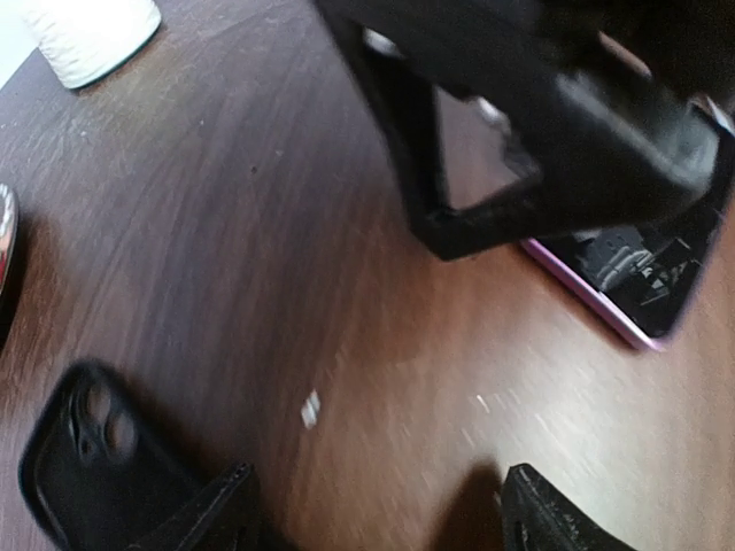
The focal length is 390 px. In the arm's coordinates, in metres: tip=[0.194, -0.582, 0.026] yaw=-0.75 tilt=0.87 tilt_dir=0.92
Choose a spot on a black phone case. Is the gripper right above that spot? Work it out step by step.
Black phone case: at (95, 496)
Where the gripper would land: (386, 484)
Offset right in the image ≈ -0.108 m
Offset up in the image ≈ -0.020 m
Image right, in the arm's axes = (cos(yaw), sin(yaw)) = (cos(-0.75), sin(-0.75)) = (0.732, -0.682)
Image up, in the arm's axes = (-sin(yaw), cos(yaw)) = (0.682, 0.732)
Move = offset right × image right + offset up × image up = -0.108 × (0.732, -0.682) + (-0.020) × (0.682, 0.732) = (-0.093, 0.059) m
New position = tip + move = (0.194, -0.582) + (-0.093, 0.059) = (0.101, -0.523) m
Length of the move = √((-0.093)² + 0.059²) = 0.110 m
Lined up (within 0.02 m)? 0.110 ≥ 0.02, so no
